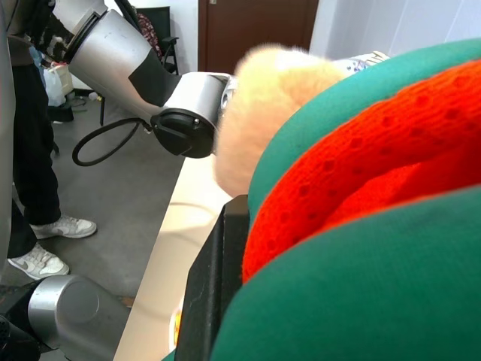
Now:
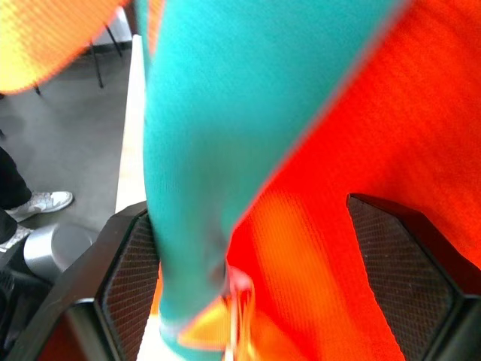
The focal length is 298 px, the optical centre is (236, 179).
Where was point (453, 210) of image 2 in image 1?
out of view
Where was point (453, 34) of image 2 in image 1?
out of view
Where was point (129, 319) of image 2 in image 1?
on the gripper
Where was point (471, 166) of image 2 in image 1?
out of view
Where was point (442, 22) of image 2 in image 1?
out of view
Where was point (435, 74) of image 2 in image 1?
out of view
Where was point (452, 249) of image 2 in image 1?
on the gripper
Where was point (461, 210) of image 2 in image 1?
out of view
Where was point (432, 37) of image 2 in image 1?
out of view
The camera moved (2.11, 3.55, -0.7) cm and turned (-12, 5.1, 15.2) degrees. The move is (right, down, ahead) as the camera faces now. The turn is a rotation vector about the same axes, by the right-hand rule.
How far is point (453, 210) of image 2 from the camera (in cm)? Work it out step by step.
Same point in image 1: out of view, so can't triangulate
Depth by eye ≈ 8.3 cm
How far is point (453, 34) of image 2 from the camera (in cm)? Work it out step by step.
Same point in image 1: out of view, so can't triangulate
Depth by eye ≈ 6.9 cm
